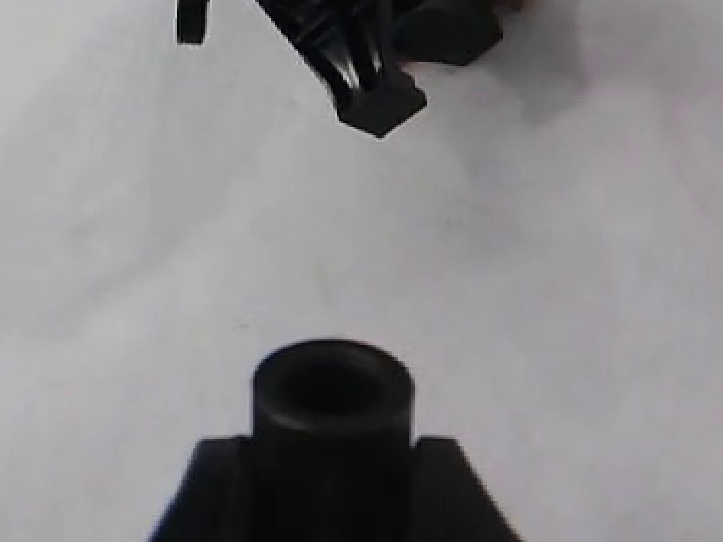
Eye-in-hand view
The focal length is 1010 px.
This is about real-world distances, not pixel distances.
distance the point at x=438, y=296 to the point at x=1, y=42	26cm
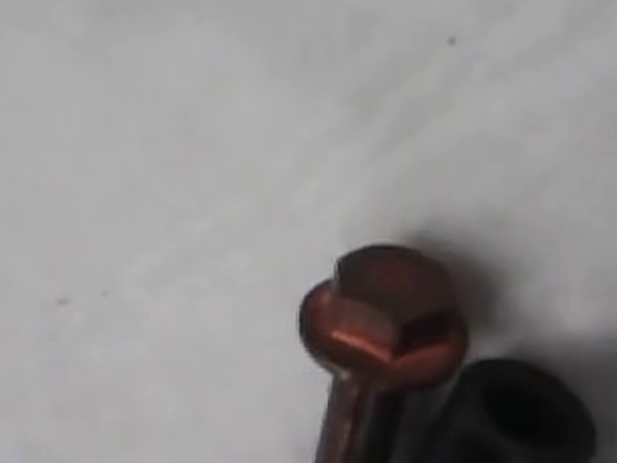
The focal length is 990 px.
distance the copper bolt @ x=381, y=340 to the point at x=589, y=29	4cm
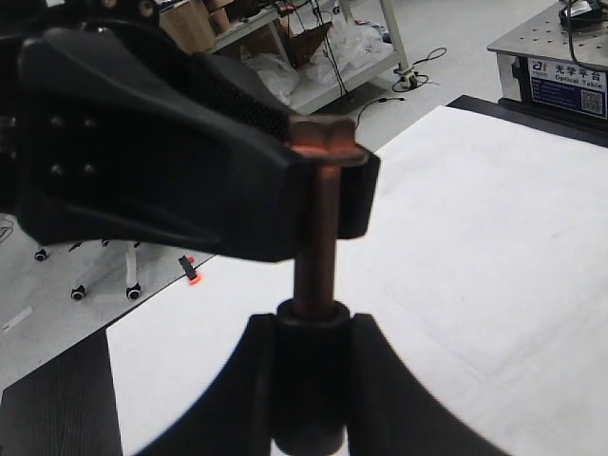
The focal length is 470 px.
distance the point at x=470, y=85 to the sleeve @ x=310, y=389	216cm
